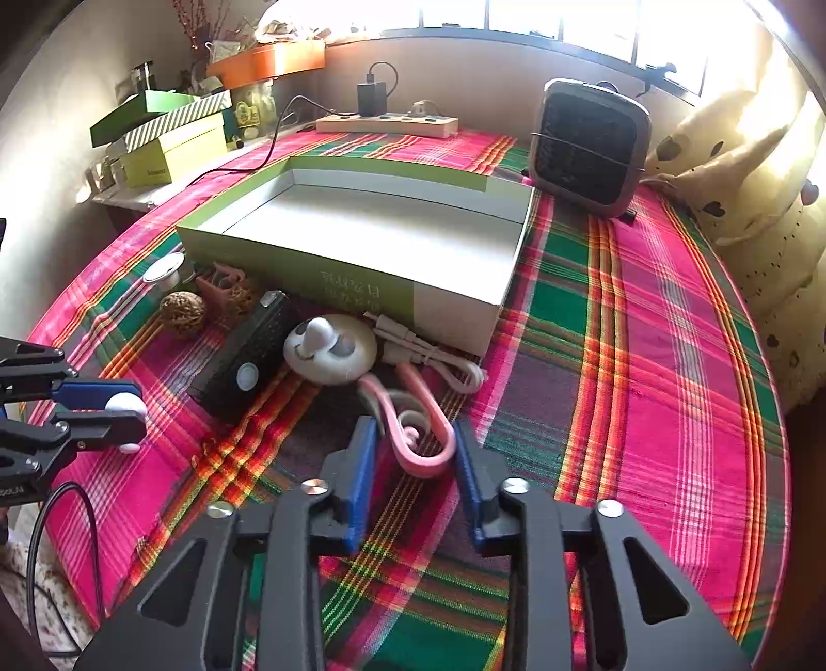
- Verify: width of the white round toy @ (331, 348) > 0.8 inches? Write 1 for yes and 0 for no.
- 1
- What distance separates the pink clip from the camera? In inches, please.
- I'd estimate 4.5 inches.
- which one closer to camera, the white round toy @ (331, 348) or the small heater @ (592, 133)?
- The white round toy is in front.
